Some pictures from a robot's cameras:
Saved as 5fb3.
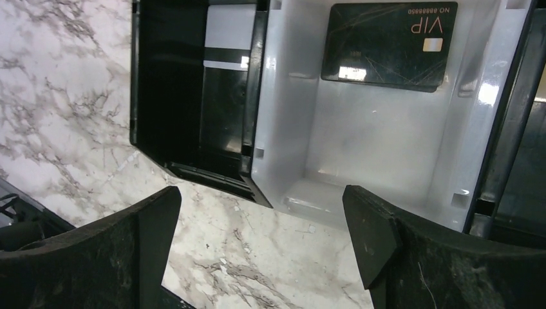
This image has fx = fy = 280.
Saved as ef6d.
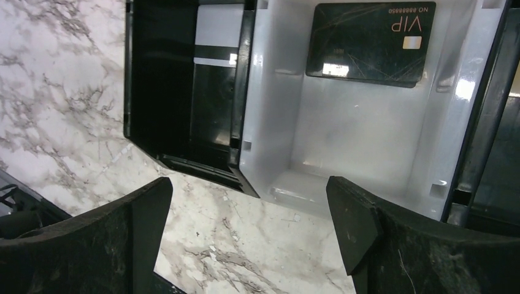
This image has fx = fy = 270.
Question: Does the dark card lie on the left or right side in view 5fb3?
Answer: Right.

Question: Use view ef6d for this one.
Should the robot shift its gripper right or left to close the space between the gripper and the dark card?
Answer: Right.

